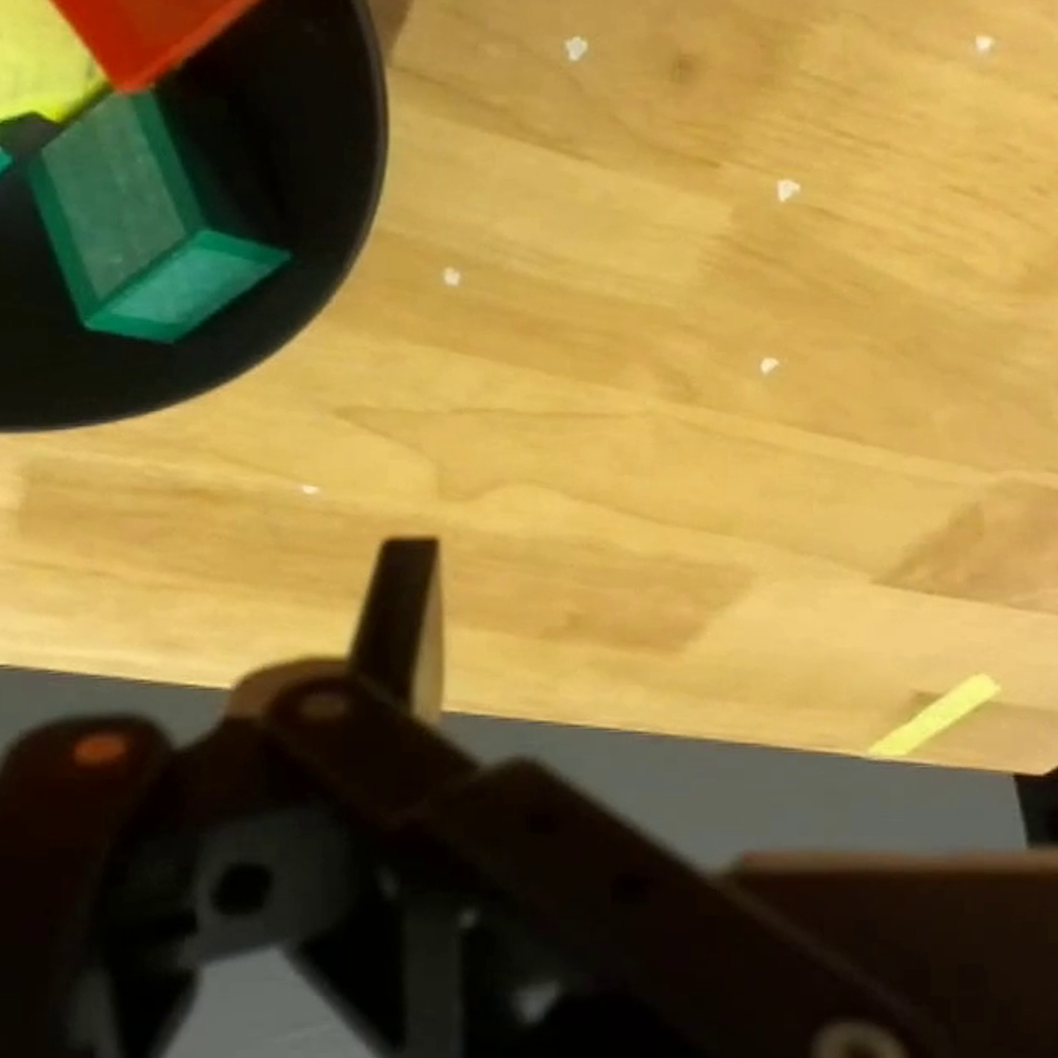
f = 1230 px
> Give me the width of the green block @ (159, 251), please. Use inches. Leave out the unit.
1.4
